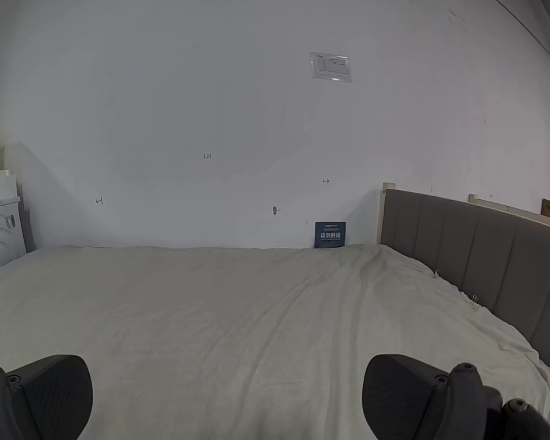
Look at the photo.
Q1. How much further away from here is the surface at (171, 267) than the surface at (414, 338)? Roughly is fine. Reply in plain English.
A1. About 40 cm further away.

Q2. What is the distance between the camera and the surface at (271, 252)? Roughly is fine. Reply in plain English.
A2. Its depth is about 114 cm.

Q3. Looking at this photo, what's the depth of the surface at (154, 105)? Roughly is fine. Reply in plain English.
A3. 110 cm or so.

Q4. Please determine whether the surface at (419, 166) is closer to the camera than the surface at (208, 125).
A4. no

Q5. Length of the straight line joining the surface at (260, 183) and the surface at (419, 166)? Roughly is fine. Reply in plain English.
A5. ~98 cm

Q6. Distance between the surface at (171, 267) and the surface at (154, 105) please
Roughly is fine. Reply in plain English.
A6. 86 cm

